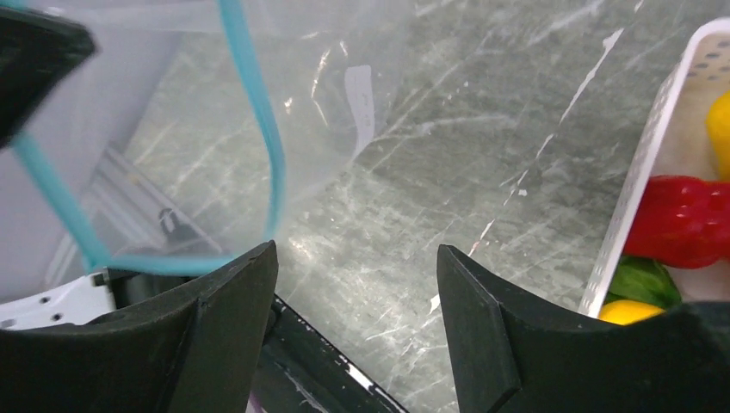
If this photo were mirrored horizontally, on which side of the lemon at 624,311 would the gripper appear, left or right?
right

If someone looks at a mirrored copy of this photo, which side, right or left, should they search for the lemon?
left

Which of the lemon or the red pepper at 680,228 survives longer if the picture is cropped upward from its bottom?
the red pepper

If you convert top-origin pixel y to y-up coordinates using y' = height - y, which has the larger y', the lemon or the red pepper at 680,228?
the red pepper

